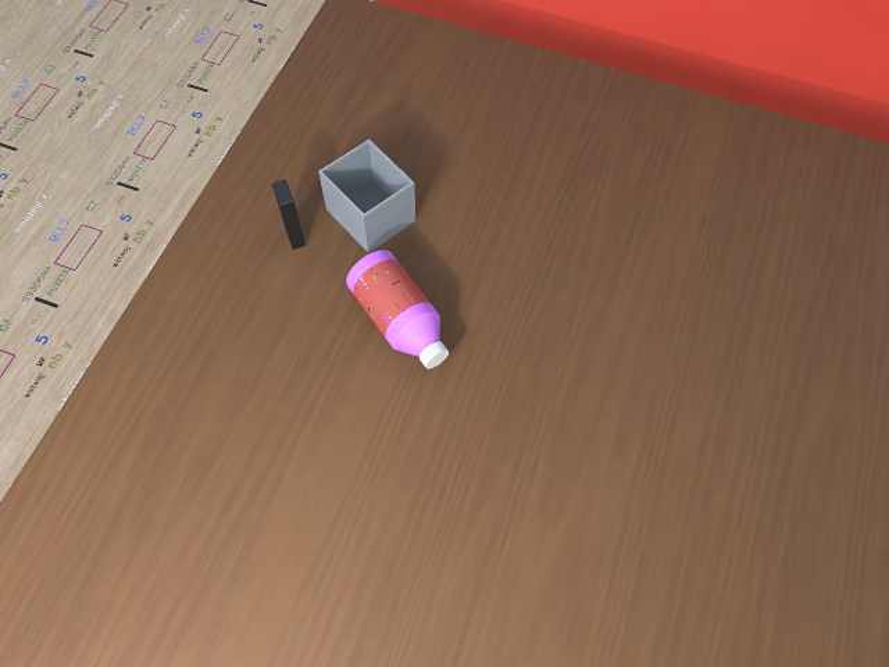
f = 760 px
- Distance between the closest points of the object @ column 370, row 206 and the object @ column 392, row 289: 3.9 cm
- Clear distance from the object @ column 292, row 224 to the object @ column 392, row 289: 9.0 cm
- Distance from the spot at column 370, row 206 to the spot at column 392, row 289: 16.9 cm
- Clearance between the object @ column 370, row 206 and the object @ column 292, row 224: 4.1 cm
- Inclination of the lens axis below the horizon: 63°
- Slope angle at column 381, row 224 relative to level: 90°
